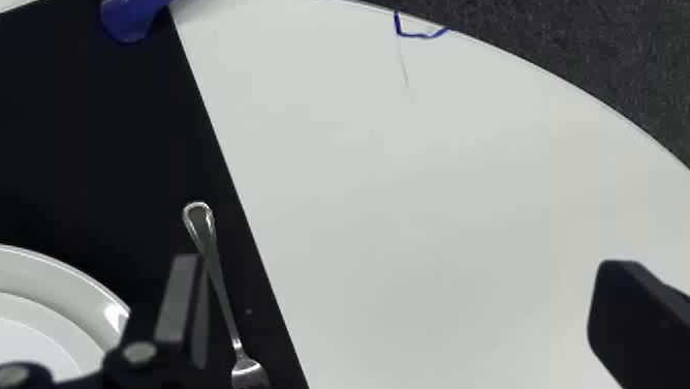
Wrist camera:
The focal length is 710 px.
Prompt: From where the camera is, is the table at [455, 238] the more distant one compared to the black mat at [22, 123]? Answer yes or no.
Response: yes

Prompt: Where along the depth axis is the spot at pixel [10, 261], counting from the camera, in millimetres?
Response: 399 millimetres

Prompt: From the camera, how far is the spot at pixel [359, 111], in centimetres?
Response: 43.7 centimetres

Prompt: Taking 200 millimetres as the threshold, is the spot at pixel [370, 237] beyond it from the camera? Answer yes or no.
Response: yes

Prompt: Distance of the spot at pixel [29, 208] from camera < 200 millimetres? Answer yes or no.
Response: no

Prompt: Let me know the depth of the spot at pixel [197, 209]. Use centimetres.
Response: 43.7 centimetres

